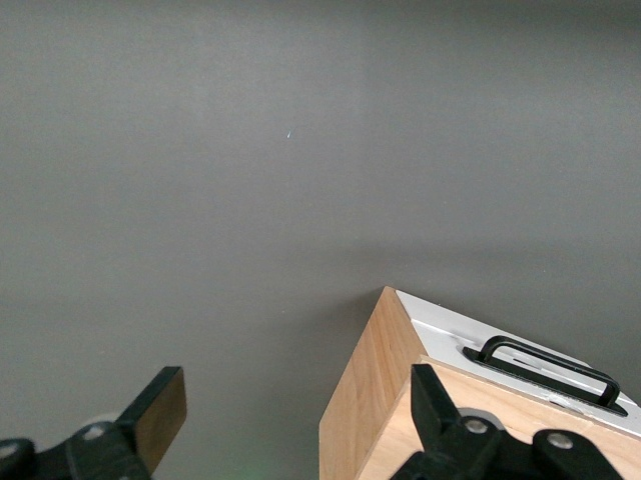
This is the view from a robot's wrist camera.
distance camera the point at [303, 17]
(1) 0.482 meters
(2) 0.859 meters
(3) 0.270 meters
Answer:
1
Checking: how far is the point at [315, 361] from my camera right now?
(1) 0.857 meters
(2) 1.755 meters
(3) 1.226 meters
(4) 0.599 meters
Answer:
4
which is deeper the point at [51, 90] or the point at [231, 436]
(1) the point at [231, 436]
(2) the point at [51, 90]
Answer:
1
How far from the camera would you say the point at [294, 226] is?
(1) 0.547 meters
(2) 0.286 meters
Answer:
1
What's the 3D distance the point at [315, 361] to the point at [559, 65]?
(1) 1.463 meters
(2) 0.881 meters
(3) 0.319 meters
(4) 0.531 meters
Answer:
4
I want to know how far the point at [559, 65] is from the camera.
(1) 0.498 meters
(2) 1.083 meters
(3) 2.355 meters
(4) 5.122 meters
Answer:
1
